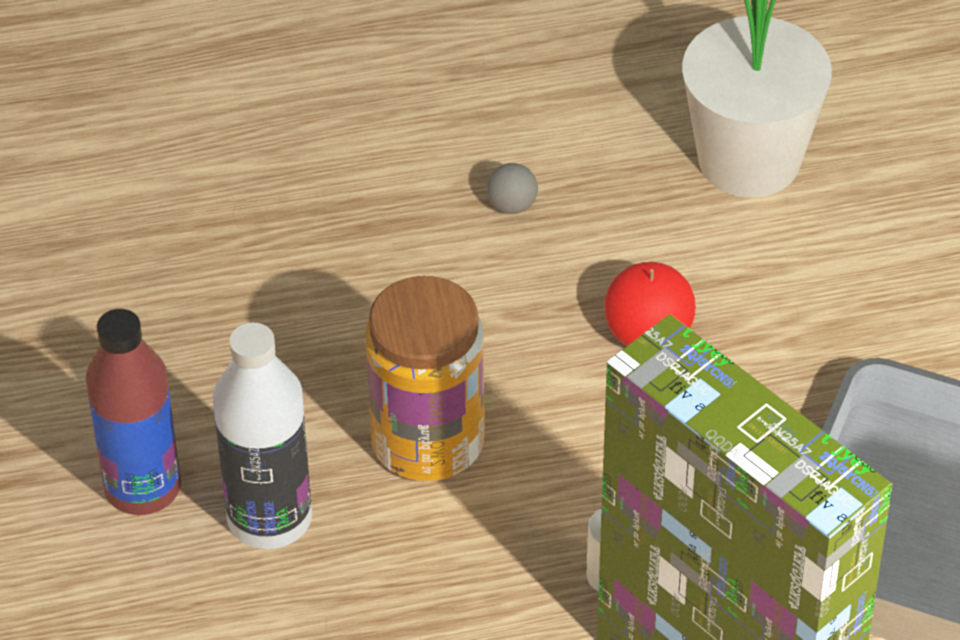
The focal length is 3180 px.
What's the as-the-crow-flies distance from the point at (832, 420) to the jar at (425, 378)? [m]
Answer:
0.30
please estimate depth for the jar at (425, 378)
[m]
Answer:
2.21
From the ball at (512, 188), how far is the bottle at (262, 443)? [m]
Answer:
0.37
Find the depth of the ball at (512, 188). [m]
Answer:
2.44
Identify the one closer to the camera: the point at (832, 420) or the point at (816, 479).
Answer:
point at (816, 479)
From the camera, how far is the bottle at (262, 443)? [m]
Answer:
2.18
